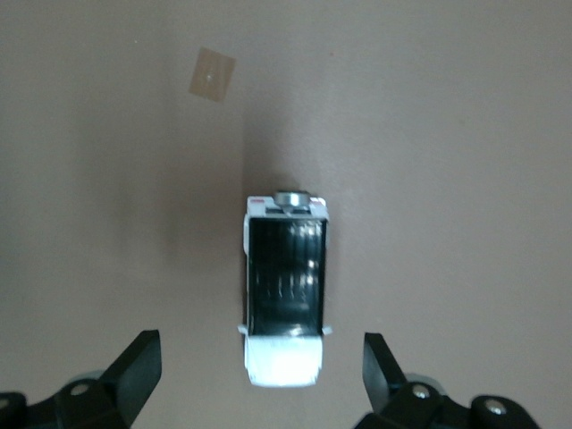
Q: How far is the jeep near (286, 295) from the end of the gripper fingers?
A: Around 1.3 inches to the jeep near (286, 295).
